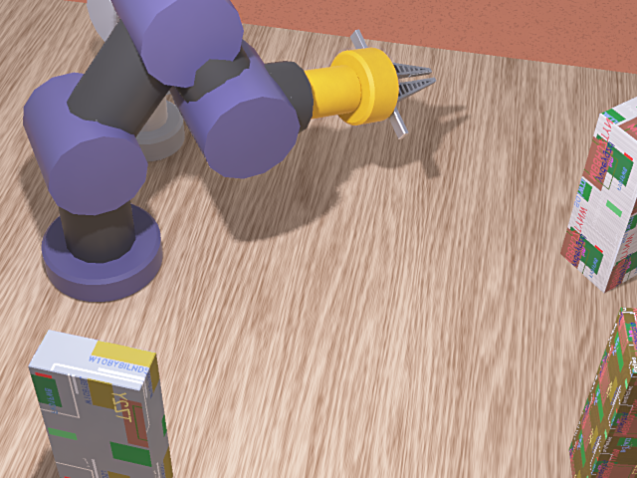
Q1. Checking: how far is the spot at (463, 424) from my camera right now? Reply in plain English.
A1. Relative to the camera, the spot at (463, 424) sits at a depth of 1009mm.

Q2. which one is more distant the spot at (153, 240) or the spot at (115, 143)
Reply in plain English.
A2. When the spot at (153, 240) and the spot at (115, 143) are compared by camera distance, the farther is the spot at (153, 240).

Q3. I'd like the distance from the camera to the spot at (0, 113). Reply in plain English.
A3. The distance from the camera to the spot at (0, 113) is 1315mm.

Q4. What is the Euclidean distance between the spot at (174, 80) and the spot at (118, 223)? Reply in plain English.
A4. The direct distance between the spot at (174, 80) and the spot at (118, 223) works out to 191mm.

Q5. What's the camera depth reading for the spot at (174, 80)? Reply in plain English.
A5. From the viewpoint of this photo, the spot at (174, 80) is 951mm away.

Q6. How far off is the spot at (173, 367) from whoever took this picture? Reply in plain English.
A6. In camera coordinates, the spot at (173, 367) has a depth of 1048mm.

